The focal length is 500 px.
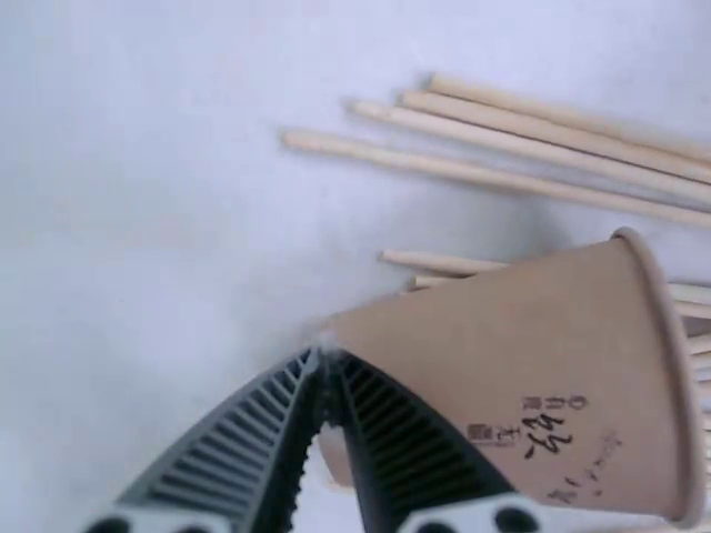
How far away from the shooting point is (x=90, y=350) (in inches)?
7.43

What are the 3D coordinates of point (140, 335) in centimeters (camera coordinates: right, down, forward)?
(-8.0, 2.5, 18.6)

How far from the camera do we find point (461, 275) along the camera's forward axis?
175 mm

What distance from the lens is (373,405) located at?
108mm

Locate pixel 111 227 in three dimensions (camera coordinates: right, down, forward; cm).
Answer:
(-8.4, -1.4, 17.4)

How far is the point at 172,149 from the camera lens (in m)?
0.17

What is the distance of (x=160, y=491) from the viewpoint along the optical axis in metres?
0.08

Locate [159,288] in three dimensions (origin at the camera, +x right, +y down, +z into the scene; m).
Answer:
(-0.071, 0.007, 0.180)

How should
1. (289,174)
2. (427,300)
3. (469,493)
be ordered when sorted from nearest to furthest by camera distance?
(469,493) < (427,300) < (289,174)

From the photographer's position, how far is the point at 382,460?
0.09 m

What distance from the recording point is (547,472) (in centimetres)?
11.6

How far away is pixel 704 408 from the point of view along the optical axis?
0.19m

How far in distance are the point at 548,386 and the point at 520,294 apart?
0.080 ft

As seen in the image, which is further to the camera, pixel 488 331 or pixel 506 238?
pixel 506 238

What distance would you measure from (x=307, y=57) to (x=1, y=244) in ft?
0.41

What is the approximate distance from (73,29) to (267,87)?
61 mm

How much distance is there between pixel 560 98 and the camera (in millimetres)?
157

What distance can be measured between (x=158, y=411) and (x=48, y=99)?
11.7 cm

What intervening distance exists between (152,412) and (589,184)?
0.18 metres

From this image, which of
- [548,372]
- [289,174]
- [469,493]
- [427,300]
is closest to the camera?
[469,493]

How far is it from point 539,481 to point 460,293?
5.0 centimetres

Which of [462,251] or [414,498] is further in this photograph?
[462,251]
